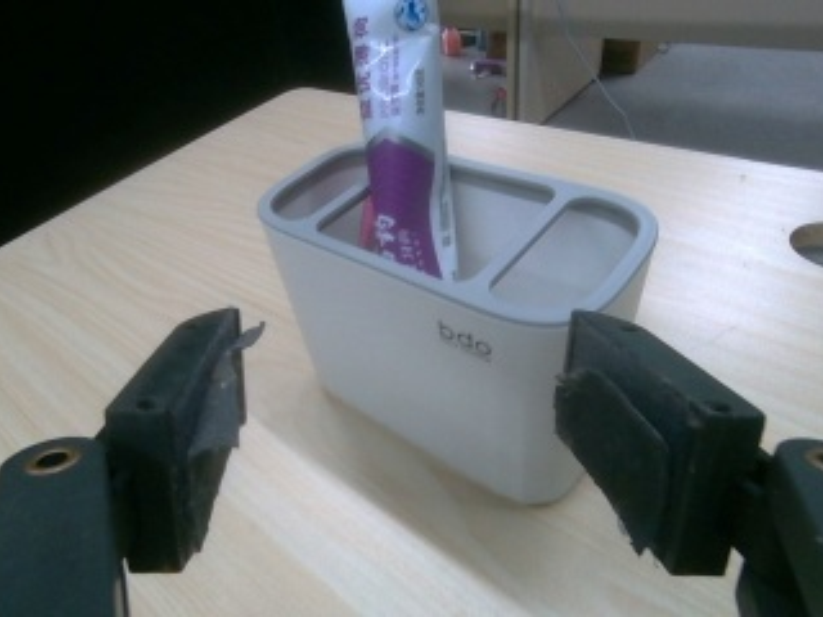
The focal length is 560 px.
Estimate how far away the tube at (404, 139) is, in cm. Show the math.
Actual span ~ 3.1 cm
Edge pixels: (366, 142), (443, 136)
Apparent span = sqrt((443 - 366)**2 + (142 - 136)**2) = 77 px
Depth = focal length * actual span / apparent span = 560 * 3.1 / 77 = 22.5 cm
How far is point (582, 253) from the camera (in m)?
0.203
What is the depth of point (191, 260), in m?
0.424
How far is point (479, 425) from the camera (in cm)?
21.6
